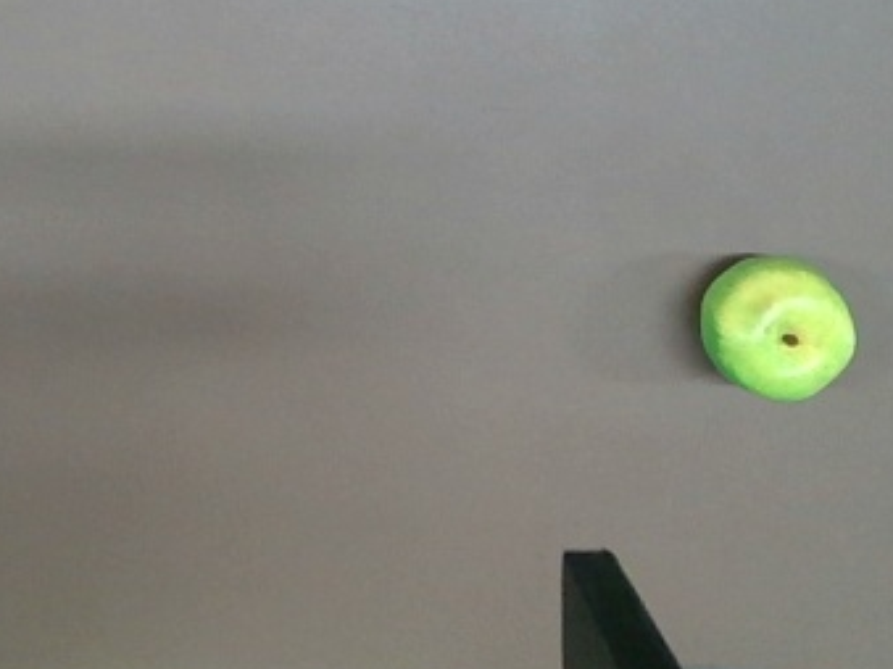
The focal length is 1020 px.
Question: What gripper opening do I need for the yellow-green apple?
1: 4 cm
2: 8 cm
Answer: 2: 8 cm

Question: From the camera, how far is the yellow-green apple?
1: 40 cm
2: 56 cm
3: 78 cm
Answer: 2: 56 cm

